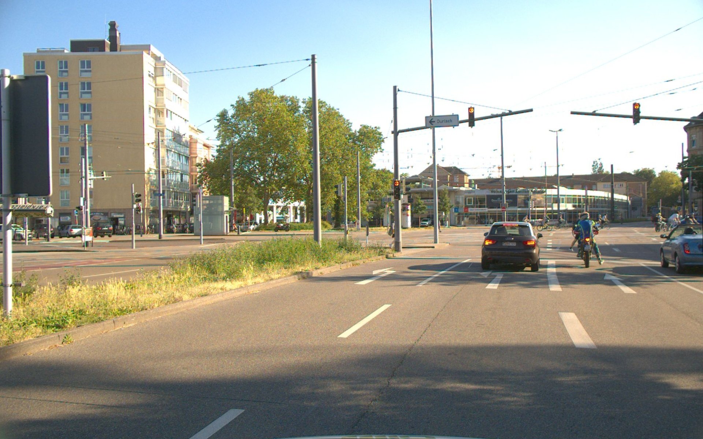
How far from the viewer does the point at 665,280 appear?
1492cm

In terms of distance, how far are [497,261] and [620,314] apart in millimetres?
8211

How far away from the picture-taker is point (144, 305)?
29.5 ft

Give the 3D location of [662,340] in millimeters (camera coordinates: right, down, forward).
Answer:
(3908, 1524, 7560)

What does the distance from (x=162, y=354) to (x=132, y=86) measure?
256 feet

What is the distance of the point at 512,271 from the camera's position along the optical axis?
17.1 m

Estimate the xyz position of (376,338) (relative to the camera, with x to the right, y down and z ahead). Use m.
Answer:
(0.24, 1.48, 7.48)

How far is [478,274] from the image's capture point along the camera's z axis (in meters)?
16.0

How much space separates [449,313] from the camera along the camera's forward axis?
9.60 meters

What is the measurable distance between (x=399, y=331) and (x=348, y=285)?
17.5 ft

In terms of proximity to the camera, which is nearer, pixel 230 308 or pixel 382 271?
pixel 230 308

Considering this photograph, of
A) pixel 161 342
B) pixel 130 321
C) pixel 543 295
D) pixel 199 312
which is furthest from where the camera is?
pixel 543 295

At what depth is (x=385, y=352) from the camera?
6830mm

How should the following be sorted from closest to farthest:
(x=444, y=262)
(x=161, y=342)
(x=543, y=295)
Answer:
(x=161, y=342) < (x=543, y=295) < (x=444, y=262)

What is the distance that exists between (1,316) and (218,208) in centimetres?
5903

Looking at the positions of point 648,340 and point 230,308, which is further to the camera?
point 230,308

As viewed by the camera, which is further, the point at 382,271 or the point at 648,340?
the point at 382,271

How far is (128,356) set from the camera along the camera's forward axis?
21.3 feet

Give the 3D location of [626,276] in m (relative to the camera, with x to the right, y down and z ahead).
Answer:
(7.19, 1.55, 15.80)

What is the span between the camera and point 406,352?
268 inches

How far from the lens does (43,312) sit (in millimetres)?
8520

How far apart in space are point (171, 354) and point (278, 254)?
11236mm

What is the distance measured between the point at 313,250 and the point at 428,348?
40.2 feet
